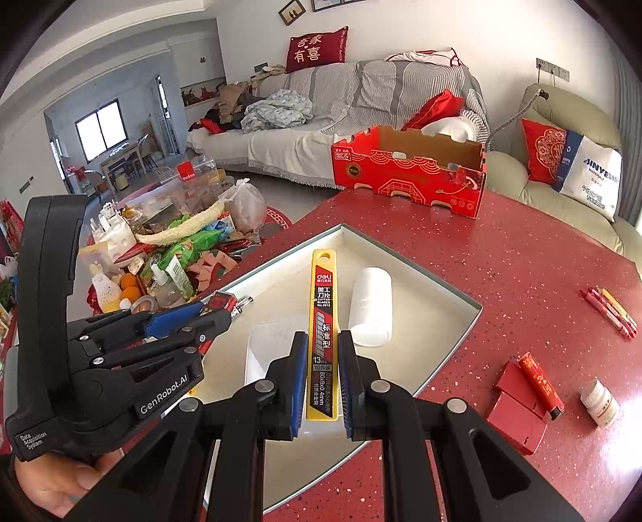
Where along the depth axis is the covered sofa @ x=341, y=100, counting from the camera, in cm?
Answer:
About 151.6cm
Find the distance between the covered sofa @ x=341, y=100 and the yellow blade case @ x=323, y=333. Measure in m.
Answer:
About 1.936m
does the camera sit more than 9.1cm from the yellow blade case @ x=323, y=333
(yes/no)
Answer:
Yes
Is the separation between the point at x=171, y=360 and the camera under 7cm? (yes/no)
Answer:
No
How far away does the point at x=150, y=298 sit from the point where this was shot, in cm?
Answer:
About 44.9cm
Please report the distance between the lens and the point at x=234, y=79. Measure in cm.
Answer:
About 236.5cm
